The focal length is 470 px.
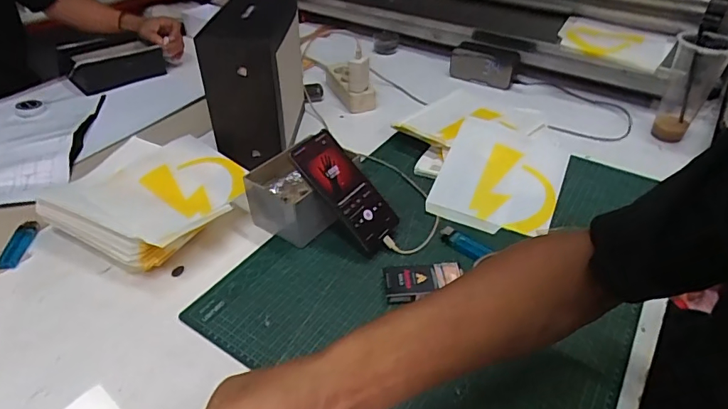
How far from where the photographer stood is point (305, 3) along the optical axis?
1.36m

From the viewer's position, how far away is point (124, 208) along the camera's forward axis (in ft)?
2.02

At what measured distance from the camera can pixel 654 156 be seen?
2.695 feet

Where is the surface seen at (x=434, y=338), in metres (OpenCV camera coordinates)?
(0.052, 0.098, 0.340)

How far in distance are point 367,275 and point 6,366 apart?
41.2 centimetres

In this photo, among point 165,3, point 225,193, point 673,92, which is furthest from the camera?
point 165,3

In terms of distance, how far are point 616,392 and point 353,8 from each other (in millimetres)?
1130

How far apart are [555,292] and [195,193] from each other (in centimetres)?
51.0

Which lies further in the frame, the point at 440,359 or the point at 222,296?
the point at 222,296

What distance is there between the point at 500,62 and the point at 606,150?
31.4 centimetres

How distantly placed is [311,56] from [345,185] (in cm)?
58.2

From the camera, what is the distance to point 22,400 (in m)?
0.49

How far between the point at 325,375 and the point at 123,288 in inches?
15.82

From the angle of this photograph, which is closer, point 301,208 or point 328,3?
point 301,208

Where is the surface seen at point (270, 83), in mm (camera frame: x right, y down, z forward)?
(-144, -186, 717)

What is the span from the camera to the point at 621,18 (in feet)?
3.31

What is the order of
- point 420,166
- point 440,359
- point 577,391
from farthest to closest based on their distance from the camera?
point 420,166 > point 577,391 > point 440,359

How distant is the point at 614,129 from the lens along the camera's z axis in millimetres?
883

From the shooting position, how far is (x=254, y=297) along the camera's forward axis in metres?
0.57

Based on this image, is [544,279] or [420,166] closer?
[544,279]

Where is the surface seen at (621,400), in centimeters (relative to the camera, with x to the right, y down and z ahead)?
(25.7, 19.5, 46.2)

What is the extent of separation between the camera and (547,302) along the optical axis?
371 millimetres

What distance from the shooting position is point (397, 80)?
3.396 feet
